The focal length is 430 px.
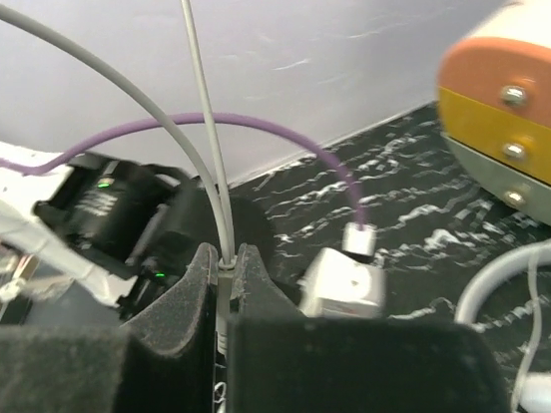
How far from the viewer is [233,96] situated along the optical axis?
0.75 metres

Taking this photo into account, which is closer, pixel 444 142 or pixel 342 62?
pixel 444 142

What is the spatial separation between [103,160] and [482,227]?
1.531ft

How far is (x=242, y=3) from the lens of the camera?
25.03 inches

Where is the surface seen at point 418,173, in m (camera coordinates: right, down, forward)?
(0.214, -0.050, 0.660)

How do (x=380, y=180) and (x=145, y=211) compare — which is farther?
(x=380, y=180)

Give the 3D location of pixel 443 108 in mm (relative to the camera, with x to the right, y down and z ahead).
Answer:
(197, -116, 516)

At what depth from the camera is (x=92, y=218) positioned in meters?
0.30

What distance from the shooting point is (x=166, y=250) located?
28.9cm

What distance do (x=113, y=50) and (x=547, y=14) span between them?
1.885 feet

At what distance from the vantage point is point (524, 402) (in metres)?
0.39

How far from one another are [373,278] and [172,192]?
164 mm

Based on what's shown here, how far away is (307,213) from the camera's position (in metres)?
0.71

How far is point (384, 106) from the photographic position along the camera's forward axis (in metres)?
0.79

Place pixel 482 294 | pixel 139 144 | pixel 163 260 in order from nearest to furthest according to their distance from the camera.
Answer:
1. pixel 163 260
2. pixel 482 294
3. pixel 139 144

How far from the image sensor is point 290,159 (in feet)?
2.65

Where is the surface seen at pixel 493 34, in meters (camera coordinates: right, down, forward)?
(0.197, -0.156, 0.399)

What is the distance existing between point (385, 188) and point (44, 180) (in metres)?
0.49

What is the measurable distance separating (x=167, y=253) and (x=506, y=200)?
1.386ft

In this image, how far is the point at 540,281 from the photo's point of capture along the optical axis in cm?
49.9

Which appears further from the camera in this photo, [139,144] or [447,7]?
[139,144]

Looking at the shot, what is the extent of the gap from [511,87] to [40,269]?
96.6 centimetres

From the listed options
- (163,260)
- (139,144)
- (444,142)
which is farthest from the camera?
(139,144)
